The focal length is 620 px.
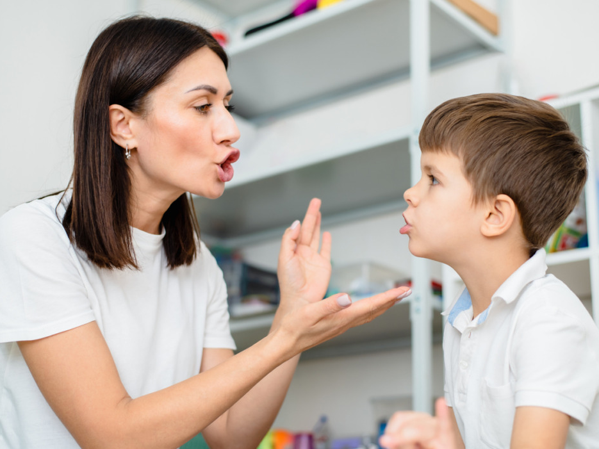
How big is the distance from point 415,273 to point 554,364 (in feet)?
2.45

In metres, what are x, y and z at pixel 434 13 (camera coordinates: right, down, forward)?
(0.38, -0.60, 1.75)

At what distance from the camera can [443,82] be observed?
203 cm

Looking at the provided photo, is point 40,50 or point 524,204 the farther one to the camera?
point 40,50

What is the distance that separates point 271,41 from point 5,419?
1.35 m

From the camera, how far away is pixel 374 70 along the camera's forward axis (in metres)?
2.12

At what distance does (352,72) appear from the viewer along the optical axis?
6.96 ft

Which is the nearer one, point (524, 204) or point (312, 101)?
point (524, 204)

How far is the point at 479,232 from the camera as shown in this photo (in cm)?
95

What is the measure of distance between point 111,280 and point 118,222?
110 millimetres

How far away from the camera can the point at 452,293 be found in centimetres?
146

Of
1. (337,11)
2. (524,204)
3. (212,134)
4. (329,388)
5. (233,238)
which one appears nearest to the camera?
(524,204)

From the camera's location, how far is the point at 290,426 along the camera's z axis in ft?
7.24

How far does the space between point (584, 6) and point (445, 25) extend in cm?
41

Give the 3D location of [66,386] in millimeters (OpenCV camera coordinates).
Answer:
(-338, 235, 897)

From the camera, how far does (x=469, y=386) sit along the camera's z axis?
2.94ft

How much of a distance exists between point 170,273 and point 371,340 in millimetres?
969

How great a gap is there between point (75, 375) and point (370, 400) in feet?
4.18

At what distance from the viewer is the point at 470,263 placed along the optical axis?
0.97m

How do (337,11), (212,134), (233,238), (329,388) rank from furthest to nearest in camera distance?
1. (233,238)
2. (329,388)
3. (337,11)
4. (212,134)

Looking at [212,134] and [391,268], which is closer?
[212,134]

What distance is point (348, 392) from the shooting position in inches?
81.6

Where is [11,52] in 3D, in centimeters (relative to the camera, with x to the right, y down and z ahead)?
(-96, -57, 206)
